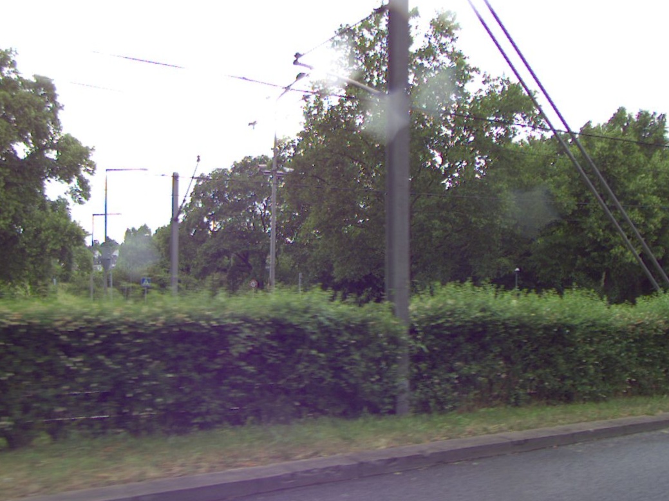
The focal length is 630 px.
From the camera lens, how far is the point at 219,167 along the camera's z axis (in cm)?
6147

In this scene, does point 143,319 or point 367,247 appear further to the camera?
point 367,247

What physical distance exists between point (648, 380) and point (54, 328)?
9.38 metres

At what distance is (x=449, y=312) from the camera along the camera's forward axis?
828 cm

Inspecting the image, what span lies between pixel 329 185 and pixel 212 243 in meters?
23.9

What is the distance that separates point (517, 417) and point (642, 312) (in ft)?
14.8

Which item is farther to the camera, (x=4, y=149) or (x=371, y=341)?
(x=4, y=149)

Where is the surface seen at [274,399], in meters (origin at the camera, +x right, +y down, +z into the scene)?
(-0.68, 1.61, 7.06)

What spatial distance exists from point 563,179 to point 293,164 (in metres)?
14.1

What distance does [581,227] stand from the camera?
37.5 m

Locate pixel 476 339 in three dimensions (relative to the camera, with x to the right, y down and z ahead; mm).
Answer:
(1847, 1152, 8790)

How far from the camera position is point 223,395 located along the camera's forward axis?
6.61m

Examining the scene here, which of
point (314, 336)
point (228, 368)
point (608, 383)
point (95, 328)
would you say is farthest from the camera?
point (608, 383)

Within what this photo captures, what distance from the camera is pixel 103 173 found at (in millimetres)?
46889

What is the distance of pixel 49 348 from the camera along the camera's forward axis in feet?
18.3

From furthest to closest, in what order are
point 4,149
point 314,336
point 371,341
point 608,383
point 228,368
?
point 4,149, point 608,383, point 371,341, point 314,336, point 228,368

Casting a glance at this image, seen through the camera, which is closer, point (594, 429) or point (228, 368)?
point (228, 368)

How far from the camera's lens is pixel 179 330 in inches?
255

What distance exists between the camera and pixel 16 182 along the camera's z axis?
33119 millimetres

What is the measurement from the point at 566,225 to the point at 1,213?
32084mm

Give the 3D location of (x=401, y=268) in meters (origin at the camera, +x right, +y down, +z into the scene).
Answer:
(0.80, 0.22, 8.14)

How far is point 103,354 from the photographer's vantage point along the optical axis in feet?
19.0

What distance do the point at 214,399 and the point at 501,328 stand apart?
424 centimetres
